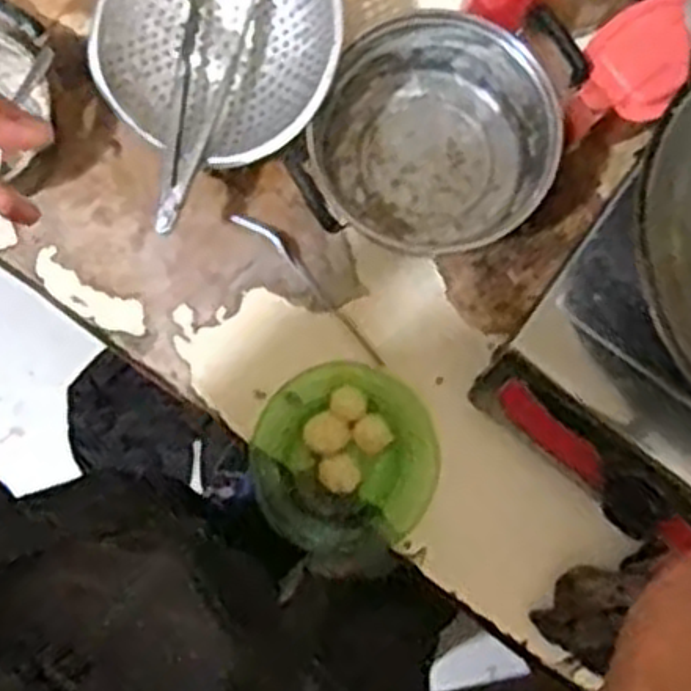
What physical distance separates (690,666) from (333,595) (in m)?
0.373

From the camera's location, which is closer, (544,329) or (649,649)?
(649,649)

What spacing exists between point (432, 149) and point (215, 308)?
0.756 feet

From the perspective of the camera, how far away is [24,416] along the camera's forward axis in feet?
4.834

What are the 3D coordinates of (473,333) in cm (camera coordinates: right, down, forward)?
(10.6, -1.2, 88.6)

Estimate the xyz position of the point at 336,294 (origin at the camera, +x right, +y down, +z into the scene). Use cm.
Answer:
(-0.7, -4.4, 88.9)

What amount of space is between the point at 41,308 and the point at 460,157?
77.9 cm

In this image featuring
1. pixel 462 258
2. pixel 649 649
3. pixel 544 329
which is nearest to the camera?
pixel 649 649

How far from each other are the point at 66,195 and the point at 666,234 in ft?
1.600

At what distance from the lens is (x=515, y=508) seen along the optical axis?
2.902ft

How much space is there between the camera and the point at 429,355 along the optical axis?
88.9 centimetres

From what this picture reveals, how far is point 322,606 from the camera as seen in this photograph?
0.883 m

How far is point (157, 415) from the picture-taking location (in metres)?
0.877

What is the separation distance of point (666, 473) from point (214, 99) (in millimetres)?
447

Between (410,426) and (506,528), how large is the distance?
0.115m

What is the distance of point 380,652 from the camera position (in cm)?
89.1

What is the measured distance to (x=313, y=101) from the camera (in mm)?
803

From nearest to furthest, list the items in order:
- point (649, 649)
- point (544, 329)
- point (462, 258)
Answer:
point (649, 649), point (544, 329), point (462, 258)

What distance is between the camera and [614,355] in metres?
0.801

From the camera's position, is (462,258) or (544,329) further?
(462,258)

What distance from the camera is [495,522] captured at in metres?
0.885

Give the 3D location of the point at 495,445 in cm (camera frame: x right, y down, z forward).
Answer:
(12.3, 7.9, 89.0)
